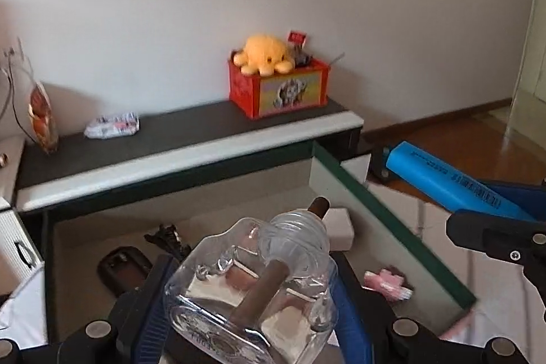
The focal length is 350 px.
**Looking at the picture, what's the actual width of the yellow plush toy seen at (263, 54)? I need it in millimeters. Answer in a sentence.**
The width across the yellow plush toy seen at (263, 54) works out to 192 millimeters.

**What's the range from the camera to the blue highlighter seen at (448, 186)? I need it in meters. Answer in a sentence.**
The blue highlighter seen at (448, 186) sits 0.144 meters from the camera.

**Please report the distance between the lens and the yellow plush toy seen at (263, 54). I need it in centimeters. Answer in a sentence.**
The estimated depth of the yellow plush toy seen at (263, 54) from the camera is 110.6 centimeters.

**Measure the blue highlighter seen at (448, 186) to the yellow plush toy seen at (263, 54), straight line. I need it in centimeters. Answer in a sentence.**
The straight-line distance between the blue highlighter seen at (448, 186) and the yellow plush toy seen at (263, 54) is 104.1 centimeters.

